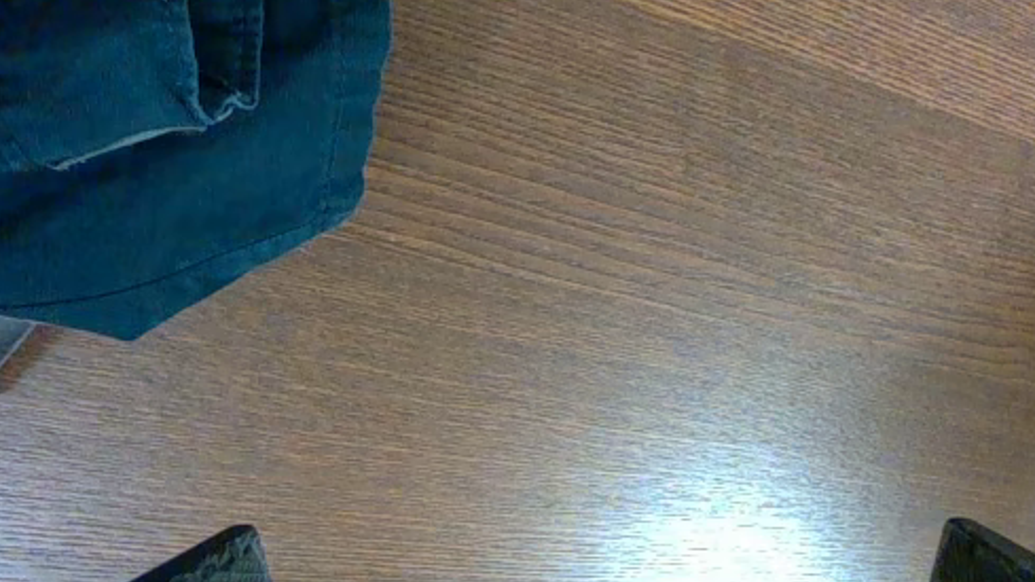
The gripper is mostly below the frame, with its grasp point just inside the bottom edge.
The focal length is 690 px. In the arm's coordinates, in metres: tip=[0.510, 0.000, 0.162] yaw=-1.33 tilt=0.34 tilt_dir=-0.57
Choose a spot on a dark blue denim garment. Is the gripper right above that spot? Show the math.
Dark blue denim garment: pixel (155, 62)
Spot straight below the gripper: (490, 308)
Gap right in the image ≈ -0.065 m
Gap up in the image ≈ 0.070 m
Image right, in the arm's axes = (cos(yaw), sin(yaw)) = (cos(-1.33), sin(-1.33)) = (0.238, -0.971)
Image up, in the arm's axes = (-sin(yaw), cos(yaw)) = (0.971, 0.238)
Move = gap right × image right + gap up × image up = -0.065 × (0.238, -0.971) + 0.070 × (0.971, 0.238) = (0.053, 0.080) m
New position = tip + move = (0.510, 0.000) + (0.053, 0.080) = (0.563, 0.080) m
Length of the move = √(0.053² + 0.080²) = 0.096 m
Lined up (within 0.02 m)? 0.096 ≥ 0.02, so no
